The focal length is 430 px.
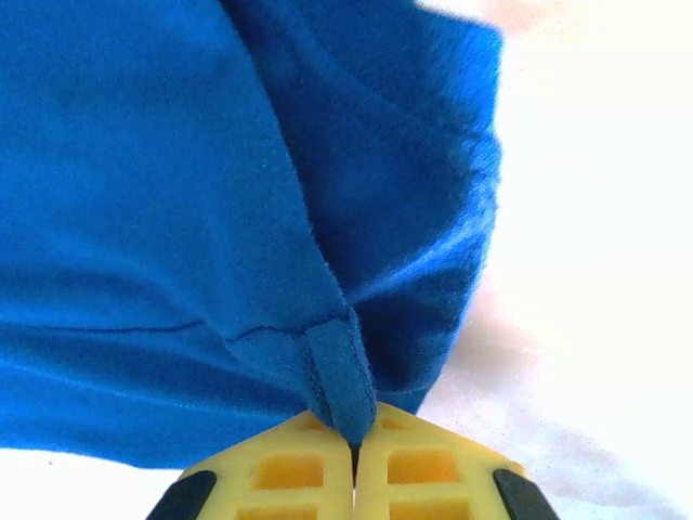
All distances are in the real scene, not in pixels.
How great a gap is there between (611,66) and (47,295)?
0.14 metres

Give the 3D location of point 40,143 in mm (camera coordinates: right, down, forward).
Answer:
(-74, -29, 102)

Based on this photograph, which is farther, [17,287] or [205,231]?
[17,287]

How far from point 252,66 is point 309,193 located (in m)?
0.03

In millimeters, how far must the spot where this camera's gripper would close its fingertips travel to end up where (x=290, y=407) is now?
23

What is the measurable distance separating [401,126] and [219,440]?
4.01 inches

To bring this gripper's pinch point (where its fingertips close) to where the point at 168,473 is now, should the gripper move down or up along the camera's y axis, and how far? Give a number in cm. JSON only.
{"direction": "down", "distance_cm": 3.5}

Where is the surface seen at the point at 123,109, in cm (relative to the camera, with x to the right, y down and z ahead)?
(-5.0, -3.5, 9.4)

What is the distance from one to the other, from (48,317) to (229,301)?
0.205 feet

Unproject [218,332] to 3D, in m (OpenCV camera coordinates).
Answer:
(-0.031, 0.016, 0.102)

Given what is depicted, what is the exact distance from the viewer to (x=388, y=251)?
0.294 ft

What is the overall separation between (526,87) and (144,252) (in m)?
0.09

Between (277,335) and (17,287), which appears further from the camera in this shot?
(17,287)

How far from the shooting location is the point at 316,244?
0.09 meters

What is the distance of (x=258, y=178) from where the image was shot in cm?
8.8

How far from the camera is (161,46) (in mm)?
88

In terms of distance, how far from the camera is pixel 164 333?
0.375ft

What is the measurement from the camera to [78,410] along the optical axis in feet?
0.44

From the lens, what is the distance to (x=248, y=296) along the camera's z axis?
9.3cm

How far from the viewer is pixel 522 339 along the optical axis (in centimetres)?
10.0

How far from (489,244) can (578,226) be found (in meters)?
0.02

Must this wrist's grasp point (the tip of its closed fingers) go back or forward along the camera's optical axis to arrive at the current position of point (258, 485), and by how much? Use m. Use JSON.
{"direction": "back", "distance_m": 0.029}

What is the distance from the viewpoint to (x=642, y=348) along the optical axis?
0.09 metres

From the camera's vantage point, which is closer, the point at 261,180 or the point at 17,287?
the point at 261,180

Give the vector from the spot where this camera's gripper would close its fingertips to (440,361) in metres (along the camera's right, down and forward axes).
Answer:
(0.021, -0.013, 0.005)
